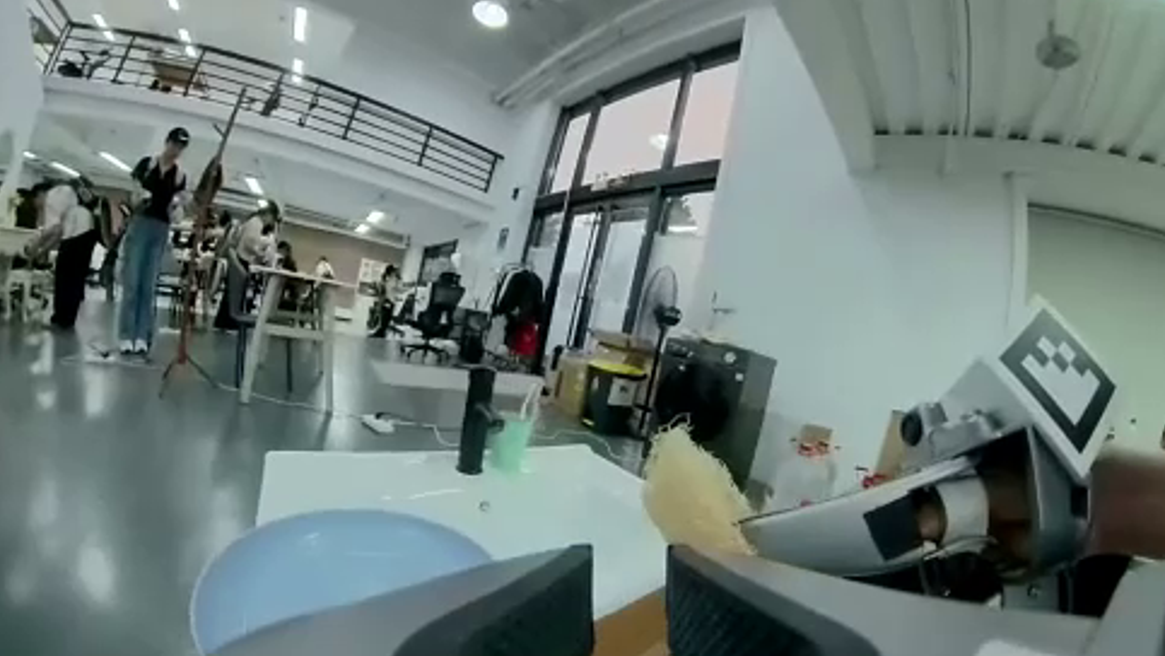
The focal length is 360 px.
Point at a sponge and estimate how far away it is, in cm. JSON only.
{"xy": [693, 488], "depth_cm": 14.6}
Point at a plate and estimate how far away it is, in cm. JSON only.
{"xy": [322, 572], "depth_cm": 24.6}
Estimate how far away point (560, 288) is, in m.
4.649
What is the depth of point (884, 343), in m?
2.036
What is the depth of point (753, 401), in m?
2.112
